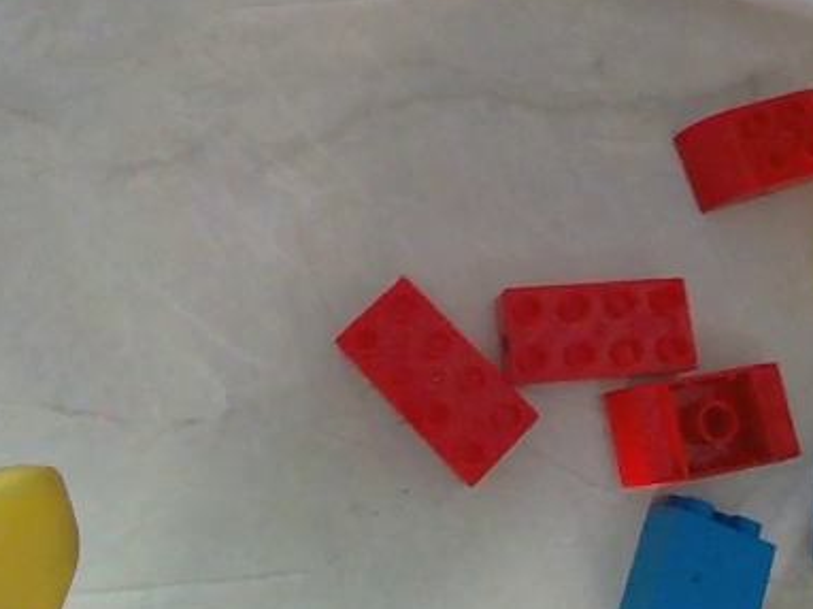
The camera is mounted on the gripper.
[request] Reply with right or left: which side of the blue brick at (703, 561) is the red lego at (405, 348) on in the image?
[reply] left
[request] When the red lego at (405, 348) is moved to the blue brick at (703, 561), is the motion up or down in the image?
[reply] down
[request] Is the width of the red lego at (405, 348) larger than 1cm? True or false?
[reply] true
